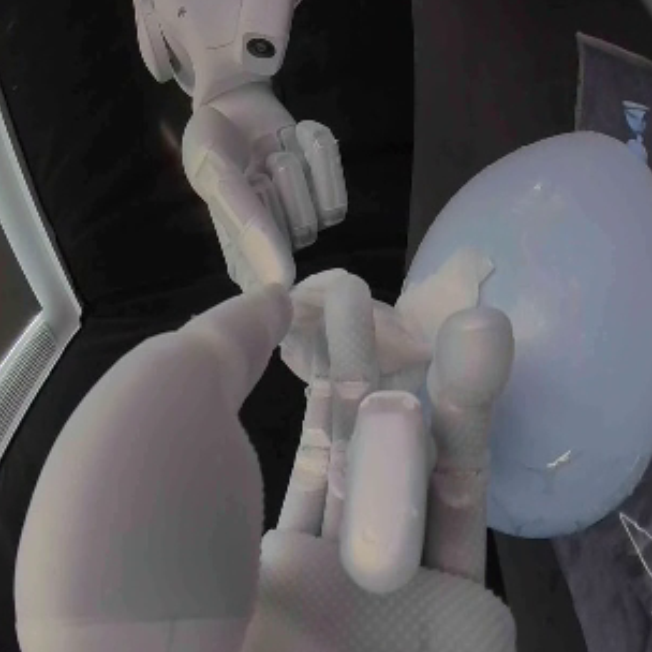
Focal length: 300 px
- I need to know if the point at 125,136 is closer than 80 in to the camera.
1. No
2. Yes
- 2. Yes
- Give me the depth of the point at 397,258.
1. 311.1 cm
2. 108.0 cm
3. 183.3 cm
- 2. 108.0 cm
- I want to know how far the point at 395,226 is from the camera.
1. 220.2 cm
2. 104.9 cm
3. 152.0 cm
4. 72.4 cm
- 2. 104.9 cm
